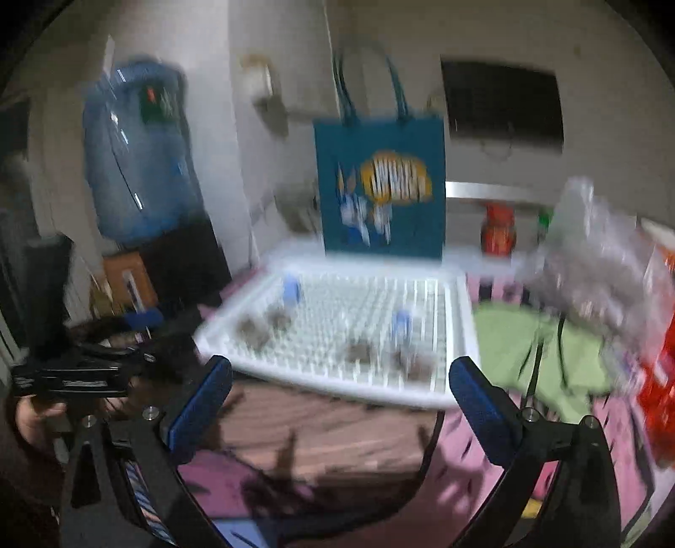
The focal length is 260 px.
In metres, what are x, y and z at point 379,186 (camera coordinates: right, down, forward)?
(0.080, -0.193, 0.491)

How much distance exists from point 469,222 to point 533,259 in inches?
8.46

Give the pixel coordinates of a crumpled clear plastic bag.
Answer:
(591, 261)

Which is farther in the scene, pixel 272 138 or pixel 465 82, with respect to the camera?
pixel 465 82

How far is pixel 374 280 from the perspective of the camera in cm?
42.8

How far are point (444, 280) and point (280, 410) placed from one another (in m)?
0.303

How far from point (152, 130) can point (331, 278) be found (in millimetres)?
469

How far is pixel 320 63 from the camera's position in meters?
0.762

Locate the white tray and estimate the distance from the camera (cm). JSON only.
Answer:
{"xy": [459, 337], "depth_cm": 27.2}

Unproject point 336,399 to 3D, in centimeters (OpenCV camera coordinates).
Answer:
(-0.3, 11.8, 24.5)

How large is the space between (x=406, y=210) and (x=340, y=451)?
434mm

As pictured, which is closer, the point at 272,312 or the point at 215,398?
the point at 215,398

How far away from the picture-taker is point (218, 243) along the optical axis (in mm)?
654

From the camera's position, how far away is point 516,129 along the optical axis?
104.1 cm

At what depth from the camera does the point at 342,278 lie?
44.3 cm

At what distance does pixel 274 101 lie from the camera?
1.878 feet

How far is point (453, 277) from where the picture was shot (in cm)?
37.3

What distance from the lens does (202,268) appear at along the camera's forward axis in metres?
0.558

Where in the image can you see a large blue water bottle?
(135,155)

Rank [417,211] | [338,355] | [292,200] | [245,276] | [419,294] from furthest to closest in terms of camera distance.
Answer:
[292,200], [245,276], [417,211], [419,294], [338,355]

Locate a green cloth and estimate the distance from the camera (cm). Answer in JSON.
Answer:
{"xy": [523, 345], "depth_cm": 26.2}
